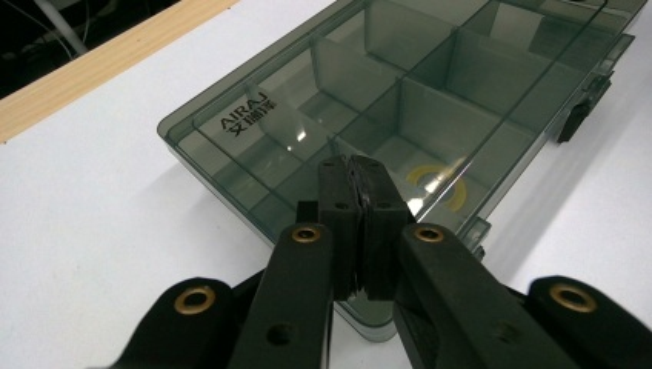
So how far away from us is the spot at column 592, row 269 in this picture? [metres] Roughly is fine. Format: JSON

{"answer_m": 0.14}

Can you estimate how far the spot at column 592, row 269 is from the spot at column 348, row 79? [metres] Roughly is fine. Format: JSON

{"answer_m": 0.15}

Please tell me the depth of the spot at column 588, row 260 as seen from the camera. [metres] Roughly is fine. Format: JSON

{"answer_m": 0.14}

